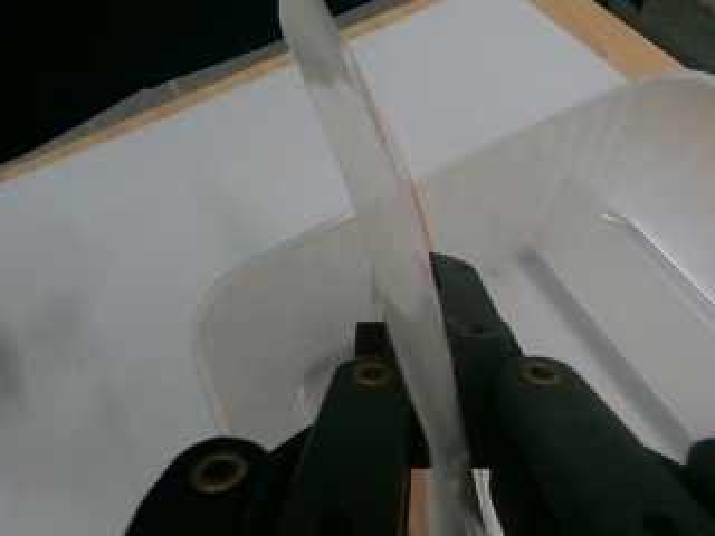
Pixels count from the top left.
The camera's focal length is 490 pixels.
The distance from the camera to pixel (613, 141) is 22 cm.
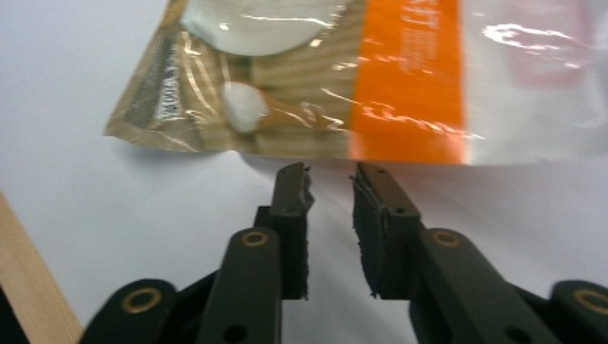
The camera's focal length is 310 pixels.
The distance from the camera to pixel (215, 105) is 14 cm.
